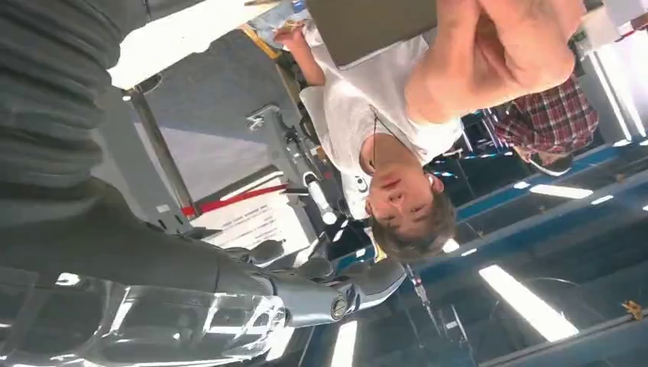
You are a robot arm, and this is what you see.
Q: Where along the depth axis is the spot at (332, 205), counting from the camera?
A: 2.24m
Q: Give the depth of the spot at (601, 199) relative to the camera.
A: 3.38m
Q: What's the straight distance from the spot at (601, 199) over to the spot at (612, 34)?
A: 1.79m
